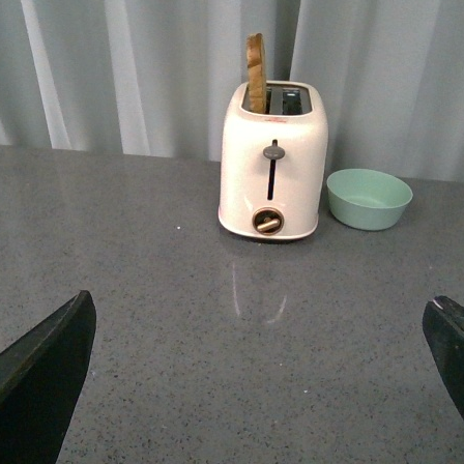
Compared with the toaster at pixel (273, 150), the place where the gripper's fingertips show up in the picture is lower.
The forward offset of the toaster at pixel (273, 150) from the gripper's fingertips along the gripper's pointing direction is 13.9 in.
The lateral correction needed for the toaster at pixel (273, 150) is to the right.
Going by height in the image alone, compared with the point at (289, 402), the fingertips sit higher.
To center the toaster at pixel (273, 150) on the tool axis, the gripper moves 2.0 in right and 3.6 in down.
